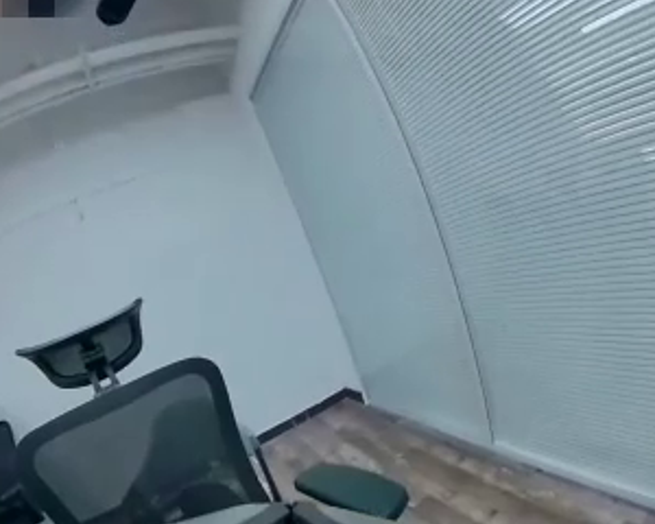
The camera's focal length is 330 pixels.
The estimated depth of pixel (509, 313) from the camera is one hundred fourteen centimetres.
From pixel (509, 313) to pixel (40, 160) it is three hundred one centimetres.
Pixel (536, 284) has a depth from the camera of one hundred three centimetres.
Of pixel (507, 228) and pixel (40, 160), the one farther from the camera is pixel (40, 160).
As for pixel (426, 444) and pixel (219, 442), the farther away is pixel (426, 444).
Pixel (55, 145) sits one hundred ninety-nine centimetres from the camera.
